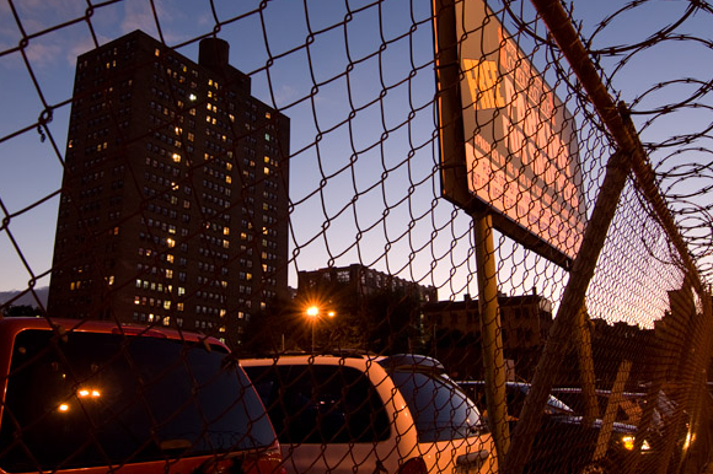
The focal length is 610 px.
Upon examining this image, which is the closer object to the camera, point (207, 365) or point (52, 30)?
point (52, 30)

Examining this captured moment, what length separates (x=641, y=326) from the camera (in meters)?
5.73

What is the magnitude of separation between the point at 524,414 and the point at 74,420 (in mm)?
1732

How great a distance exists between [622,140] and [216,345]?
7.54ft

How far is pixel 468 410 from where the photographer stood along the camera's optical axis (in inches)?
202

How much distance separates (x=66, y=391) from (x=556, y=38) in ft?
8.11

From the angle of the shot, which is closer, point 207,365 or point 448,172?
point 207,365

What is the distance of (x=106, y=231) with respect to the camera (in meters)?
1.16

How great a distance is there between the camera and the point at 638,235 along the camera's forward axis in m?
4.92

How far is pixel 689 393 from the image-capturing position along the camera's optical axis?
21.2 ft

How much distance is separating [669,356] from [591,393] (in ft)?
6.09

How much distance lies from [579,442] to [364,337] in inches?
173

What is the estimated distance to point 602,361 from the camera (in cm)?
463

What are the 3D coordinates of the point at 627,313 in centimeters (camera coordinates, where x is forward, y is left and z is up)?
(538, -231, -65)

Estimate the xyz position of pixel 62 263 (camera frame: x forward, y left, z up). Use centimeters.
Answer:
(118, 57, -5)

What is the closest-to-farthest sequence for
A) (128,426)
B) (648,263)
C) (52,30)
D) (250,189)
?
(52,30) < (250,189) < (128,426) < (648,263)

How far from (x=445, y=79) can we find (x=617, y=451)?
16.7ft

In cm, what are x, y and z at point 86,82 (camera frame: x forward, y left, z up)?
(184, 84, 48)

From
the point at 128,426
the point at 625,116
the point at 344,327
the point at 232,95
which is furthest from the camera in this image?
the point at 344,327

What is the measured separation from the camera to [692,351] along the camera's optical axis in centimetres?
608

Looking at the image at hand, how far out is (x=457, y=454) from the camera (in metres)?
4.64

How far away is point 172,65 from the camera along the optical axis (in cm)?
164
